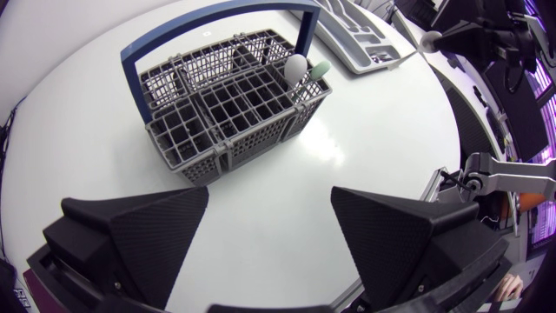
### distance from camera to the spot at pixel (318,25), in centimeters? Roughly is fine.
Approximately 45 centimeters.

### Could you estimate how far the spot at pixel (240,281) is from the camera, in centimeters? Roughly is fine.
Approximately 23 centimeters.

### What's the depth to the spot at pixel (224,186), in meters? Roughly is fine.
The depth is 0.29 meters.

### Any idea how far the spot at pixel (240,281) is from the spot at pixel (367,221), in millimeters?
The distance is about 249 millimeters.

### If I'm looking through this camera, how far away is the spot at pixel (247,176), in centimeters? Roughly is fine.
I'd estimate 30 centimeters.

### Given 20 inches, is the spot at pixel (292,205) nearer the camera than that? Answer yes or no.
Yes.

